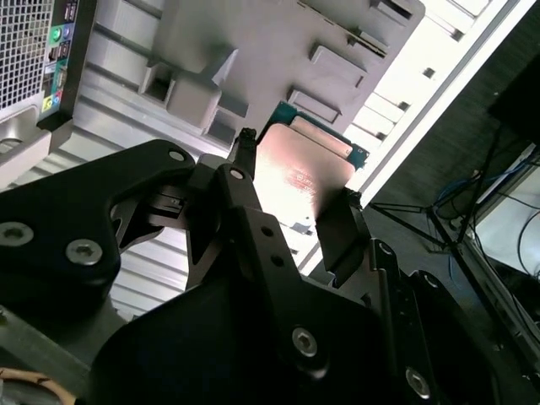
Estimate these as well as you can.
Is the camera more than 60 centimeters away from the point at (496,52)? yes
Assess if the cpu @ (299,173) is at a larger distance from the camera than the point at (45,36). no
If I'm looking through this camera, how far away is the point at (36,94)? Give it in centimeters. 30.3
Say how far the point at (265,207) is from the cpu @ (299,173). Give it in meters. 0.022
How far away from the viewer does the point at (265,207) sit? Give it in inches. 6.0
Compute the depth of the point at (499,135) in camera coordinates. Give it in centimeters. 121.3
